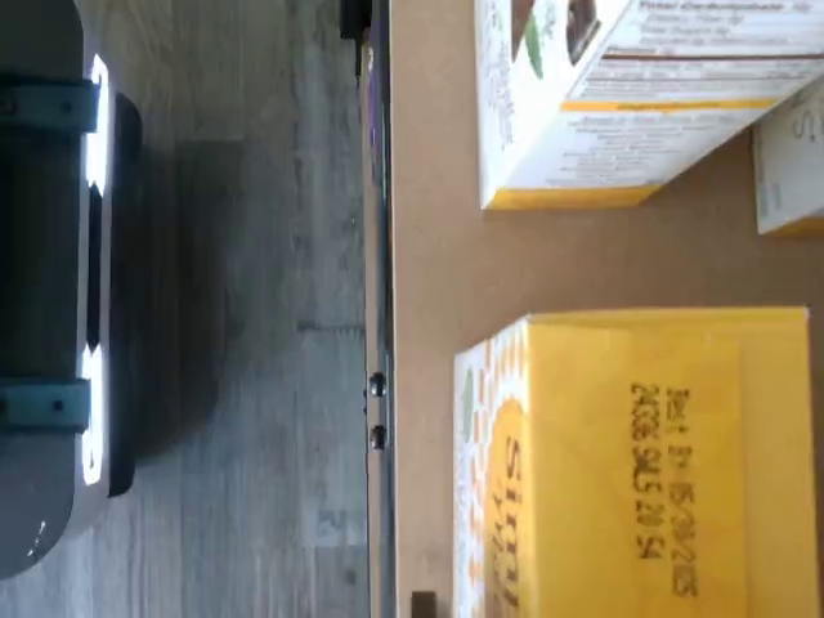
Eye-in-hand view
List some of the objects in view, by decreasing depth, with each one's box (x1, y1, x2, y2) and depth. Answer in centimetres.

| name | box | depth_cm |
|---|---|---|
| white and yellow box | [754, 80, 824, 237] | 24.1 |
| white and yellow box | [475, 0, 824, 209] | 16.2 |

